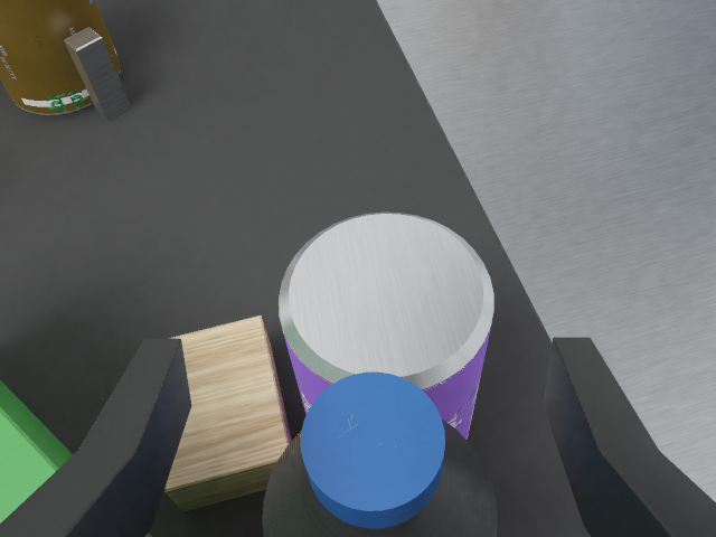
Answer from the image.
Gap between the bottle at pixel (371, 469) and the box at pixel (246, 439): 2.8cm
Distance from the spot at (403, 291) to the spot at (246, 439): 10.6cm
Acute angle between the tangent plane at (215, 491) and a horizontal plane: 90 deg
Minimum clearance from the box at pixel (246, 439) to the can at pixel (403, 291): 1.0cm
